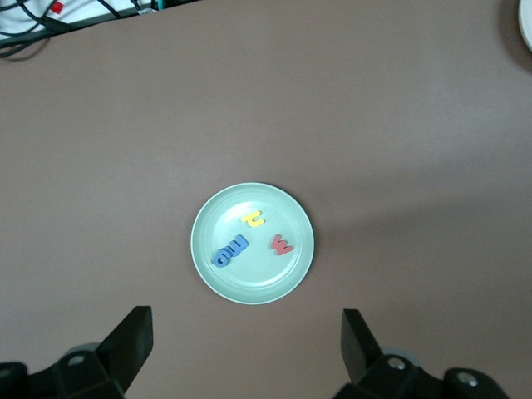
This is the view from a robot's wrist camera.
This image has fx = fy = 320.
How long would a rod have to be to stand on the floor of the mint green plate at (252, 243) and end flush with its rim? 1.9 cm
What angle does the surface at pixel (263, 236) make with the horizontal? 0 deg
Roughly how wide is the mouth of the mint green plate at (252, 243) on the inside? 18.9 cm
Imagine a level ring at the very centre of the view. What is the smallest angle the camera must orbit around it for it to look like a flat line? 86 deg
